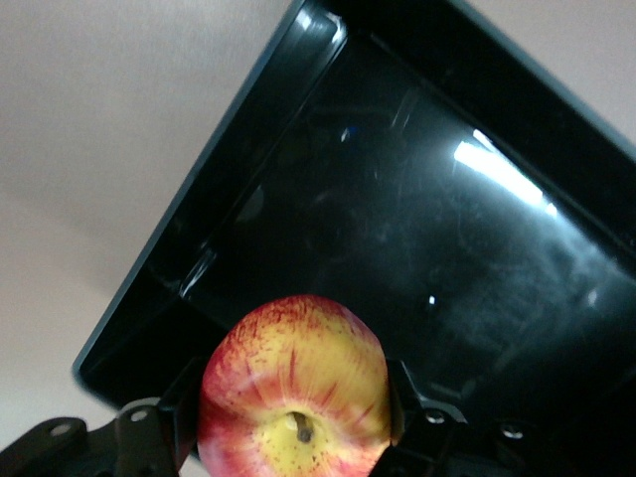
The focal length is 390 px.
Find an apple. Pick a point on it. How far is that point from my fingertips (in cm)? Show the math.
Where the fingertips would meet: pixel (297, 388), depth ≈ 16.4 cm
Apple: pixel (293, 382), depth ≈ 12.7 cm
Forward = object depth - fingertip depth = 12.7 - 16.4 = -3.7 cm
Right of the fingertips ≈ 0.1 cm
Down from the fingertips ≈ -1.6 cm
Total distance = √(forward² + right² + down²) = √((-3.7)² + 0.1² + (-1.6)²) = 4.0 cm
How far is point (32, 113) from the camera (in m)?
0.26
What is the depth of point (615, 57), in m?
0.22
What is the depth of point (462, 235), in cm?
25.3
